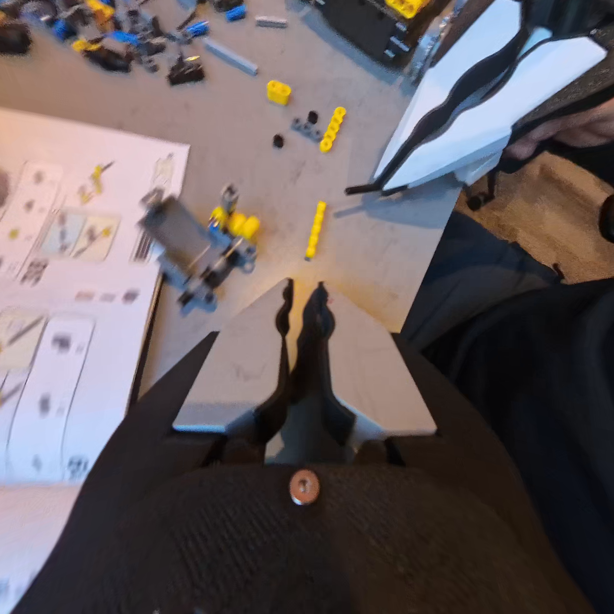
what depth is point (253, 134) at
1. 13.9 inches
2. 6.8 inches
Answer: 2.
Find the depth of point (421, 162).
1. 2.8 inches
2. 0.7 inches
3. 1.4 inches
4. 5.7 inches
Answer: 4.
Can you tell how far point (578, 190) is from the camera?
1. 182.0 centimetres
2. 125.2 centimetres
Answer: 2.
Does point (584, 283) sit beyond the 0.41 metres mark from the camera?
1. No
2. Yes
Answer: 1.
